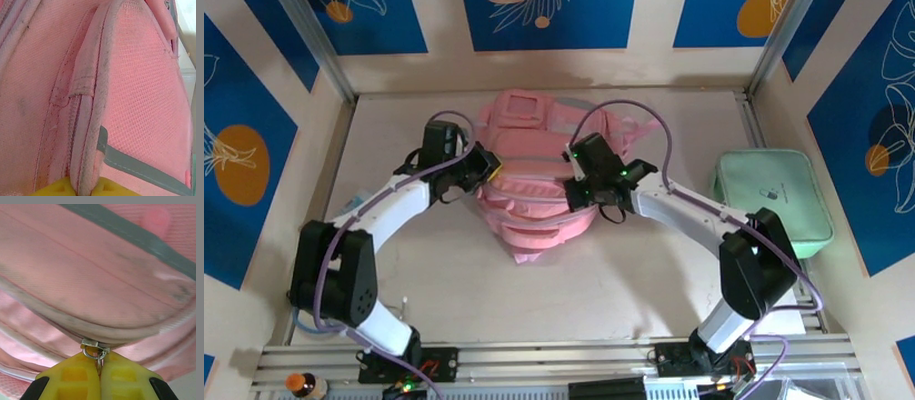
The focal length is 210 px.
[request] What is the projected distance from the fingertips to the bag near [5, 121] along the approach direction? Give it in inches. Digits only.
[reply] 0.6
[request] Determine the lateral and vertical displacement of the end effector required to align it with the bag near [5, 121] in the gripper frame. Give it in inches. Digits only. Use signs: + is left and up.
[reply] +1.4, +1.0
